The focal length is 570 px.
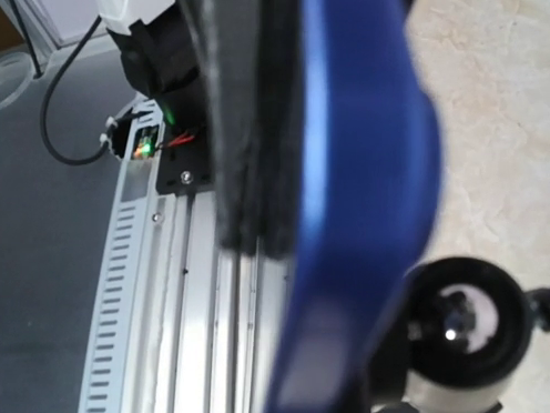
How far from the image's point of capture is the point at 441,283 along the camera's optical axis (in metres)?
0.111

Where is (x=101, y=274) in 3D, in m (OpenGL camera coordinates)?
(-0.159, -0.063, -0.506)

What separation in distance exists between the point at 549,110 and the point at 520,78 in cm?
4.8

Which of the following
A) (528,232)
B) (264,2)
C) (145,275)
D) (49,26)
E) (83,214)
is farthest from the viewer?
(49,26)

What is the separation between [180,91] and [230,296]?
0.201 meters

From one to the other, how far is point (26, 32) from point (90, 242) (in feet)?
1.147

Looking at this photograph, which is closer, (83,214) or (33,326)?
(33,326)

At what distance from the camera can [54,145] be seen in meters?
0.636

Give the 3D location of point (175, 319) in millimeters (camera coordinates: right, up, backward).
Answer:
(-81, -92, -458)

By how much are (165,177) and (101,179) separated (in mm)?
86

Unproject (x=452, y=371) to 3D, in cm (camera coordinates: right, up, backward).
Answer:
(3.5, -3.2, -10.6)

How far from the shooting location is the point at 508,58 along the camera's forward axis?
520 millimetres

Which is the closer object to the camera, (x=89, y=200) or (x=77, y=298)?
(x=77, y=298)

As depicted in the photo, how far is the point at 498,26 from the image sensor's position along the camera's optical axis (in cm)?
54.9

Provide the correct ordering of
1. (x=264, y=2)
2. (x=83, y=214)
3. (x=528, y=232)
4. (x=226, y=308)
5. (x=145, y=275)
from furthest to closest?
1. (x=83, y=214)
2. (x=145, y=275)
3. (x=226, y=308)
4. (x=528, y=232)
5. (x=264, y=2)

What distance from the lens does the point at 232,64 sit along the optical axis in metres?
0.074

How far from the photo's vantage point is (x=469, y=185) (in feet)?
1.484

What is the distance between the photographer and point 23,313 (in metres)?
0.506

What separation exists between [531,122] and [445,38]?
14.4 cm

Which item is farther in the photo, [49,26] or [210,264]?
[49,26]

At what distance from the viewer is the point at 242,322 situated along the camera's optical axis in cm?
44.0

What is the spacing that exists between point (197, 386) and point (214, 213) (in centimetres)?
16.0

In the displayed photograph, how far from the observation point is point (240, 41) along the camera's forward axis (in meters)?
0.074
